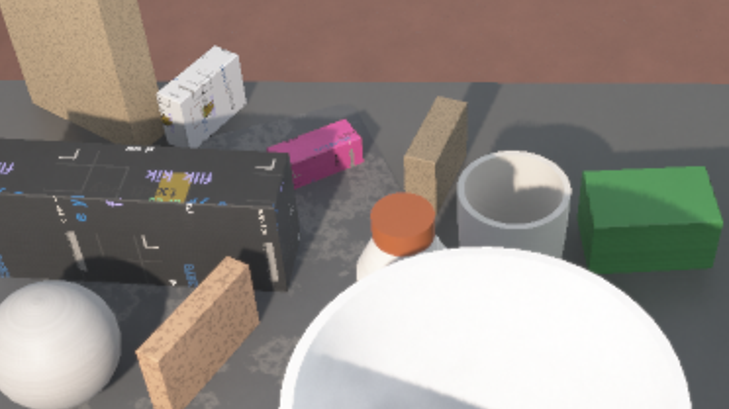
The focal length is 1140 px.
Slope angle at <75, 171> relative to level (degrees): 0
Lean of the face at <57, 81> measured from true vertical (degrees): 0
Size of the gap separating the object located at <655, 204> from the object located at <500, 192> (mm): 13
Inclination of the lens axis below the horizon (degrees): 44
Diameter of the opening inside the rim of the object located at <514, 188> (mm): 56
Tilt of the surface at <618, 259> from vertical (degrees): 0
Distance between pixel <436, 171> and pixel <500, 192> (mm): 40
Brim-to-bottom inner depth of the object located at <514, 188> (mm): 54
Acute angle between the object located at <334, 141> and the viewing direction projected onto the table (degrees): 65
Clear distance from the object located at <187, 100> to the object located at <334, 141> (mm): 55
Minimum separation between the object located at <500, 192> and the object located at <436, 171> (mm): 25
